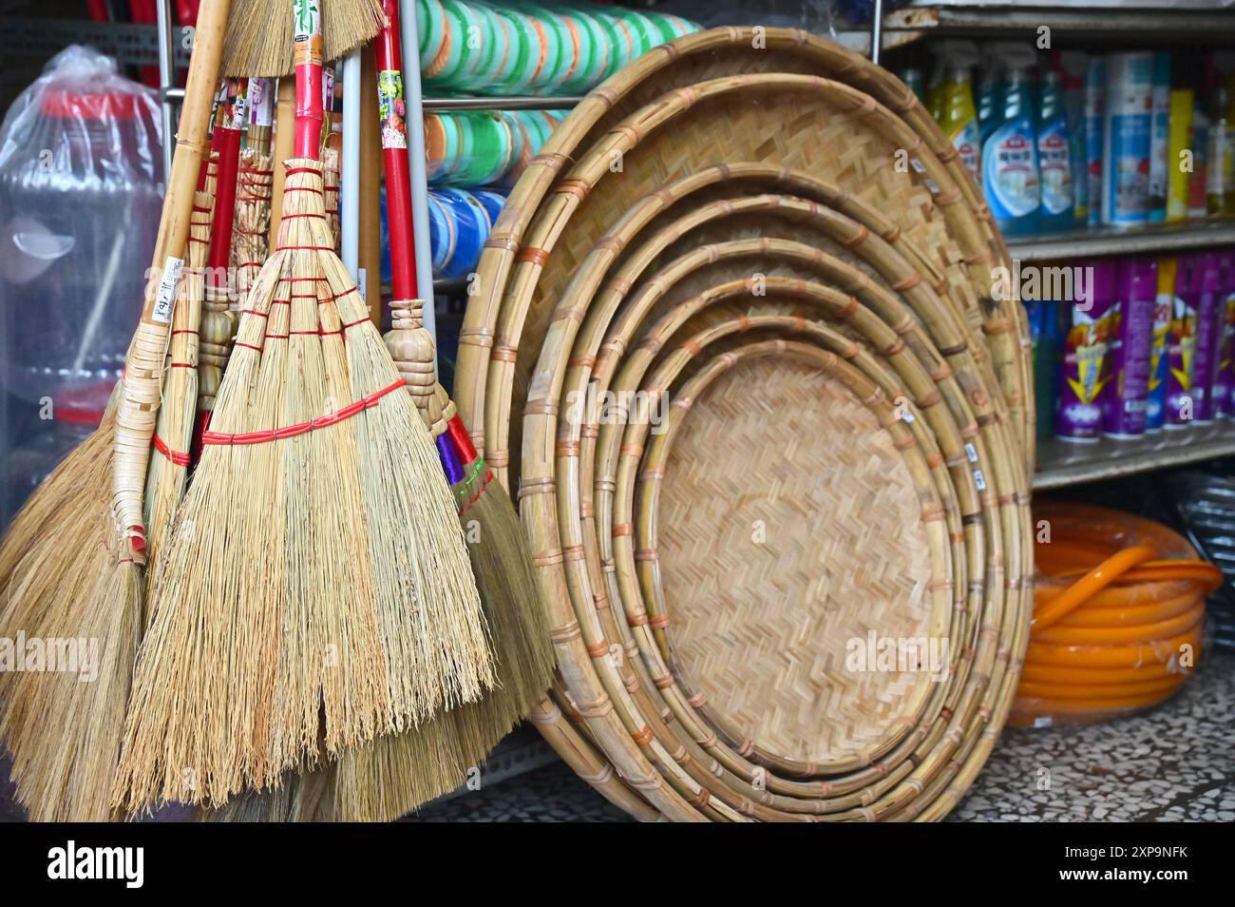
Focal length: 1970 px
Query: How far into the scene is the nested bamboo basket @ (758, 436), counting from the camera?
Result: 2.20 metres
Query: Judging from the image, how far is the cleaning product bottle @ (1014, 147) from the coiled hose @ (1110, 615)?
Result: 0.63 metres
Query: What depth would a depth sensor at the camera report for the cleaning product bottle @ (1014, 147)?
Result: 2.60 metres
Query: Report the depth value at the red binding string @ (303, 425).
Result: 1.76 metres
Query: The red binding string @ (303, 425) or the nested bamboo basket @ (758, 436): which one's larger?
Result: the nested bamboo basket
Query: Tell me how far into the scene the coiled hose @ (1110, 615) sits, measured from the camera.
Result: 2.48 metres
Query: dist the red binding string @ (303, 425) to the nested bamboo basket @ (758, 436)?
Result: 0.63 metres
